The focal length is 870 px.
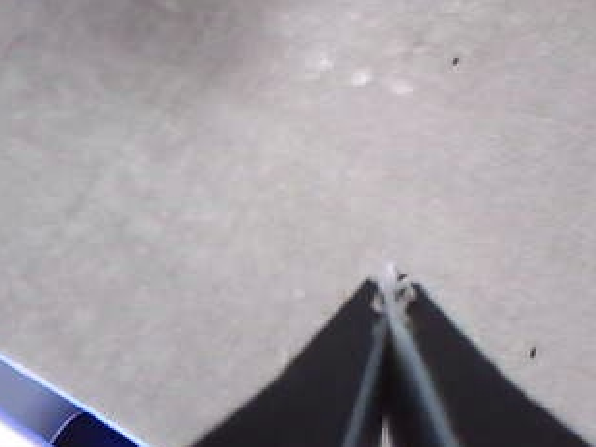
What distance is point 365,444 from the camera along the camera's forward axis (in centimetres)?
10.6

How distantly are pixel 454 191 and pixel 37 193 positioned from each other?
231 mm

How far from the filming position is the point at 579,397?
1.397 feet

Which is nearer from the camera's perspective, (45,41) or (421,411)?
(421,411)

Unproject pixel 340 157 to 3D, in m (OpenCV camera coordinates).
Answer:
(0.023, -0.037, 0.479)

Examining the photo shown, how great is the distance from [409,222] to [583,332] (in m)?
0.105

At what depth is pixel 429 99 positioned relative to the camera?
0.477 m

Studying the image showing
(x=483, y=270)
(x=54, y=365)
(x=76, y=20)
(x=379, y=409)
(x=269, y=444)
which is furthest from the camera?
(x=76, y=20)

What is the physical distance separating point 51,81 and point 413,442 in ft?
1.502

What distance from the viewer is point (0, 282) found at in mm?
496

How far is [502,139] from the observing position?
1.521 feet

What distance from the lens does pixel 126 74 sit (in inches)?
20.25

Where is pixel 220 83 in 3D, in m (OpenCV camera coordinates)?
(-0.044, -0.081, 0.502)

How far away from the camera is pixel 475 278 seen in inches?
17.67

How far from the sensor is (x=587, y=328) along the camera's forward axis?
432 millimetres

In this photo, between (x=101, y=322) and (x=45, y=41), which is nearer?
(x=101, y=322)

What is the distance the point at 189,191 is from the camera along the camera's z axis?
49.0cm

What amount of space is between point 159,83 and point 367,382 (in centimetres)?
42.7

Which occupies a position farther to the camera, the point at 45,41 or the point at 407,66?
the point at 45,41

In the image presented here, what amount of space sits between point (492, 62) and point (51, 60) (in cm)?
25.8

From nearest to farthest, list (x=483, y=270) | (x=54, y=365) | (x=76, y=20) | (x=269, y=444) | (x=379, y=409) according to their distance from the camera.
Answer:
(x=269, y=444)
(x=379, y=409)
(x=483, y=270)
(x=54, y=365)
(x=76, y=20)

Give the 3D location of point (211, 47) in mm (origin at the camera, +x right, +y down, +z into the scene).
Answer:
(-51, -103, 509)

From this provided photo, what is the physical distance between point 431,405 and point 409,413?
14mm
